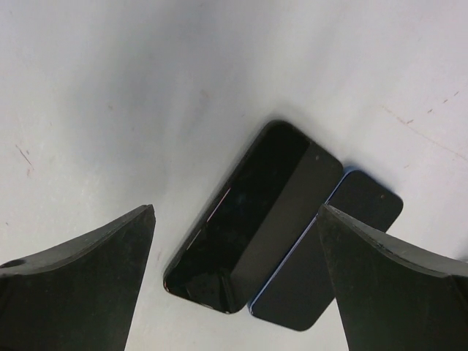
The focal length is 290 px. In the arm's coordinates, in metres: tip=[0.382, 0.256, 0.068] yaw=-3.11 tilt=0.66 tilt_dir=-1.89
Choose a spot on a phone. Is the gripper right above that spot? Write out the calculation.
Phone: at (287, 175)
Spot straight below the gripper: (217, 183)
Error right in the image: about 0.048 m
Error up in the image: about 0.003 m
Image right, in the arm's axes = (cos(yaw), sin(yaw)) = (cos(-3.11), sin(-3.11)) = (-1.000, -0.032)
Image up, in the arm's axes = (-sin(yaw), cos(yaw)) = (0.032, -1.000)
Move = error right * image right + error up * image up = 0.048 * (-1.000, -0.032) + 0.003 * (0.032, -1.000) = (-0.048, -0.005) m
Goal = tip + move = (0.382, 0.256) + (-0.048, -0.005) = (0.334, 0.251) m
Distance to move = sqrt((-0.048)^2 + (-0.005)^2) = 0.048 m
Lined up (within 0.02 m)? 0.048 >= 0.02, so no
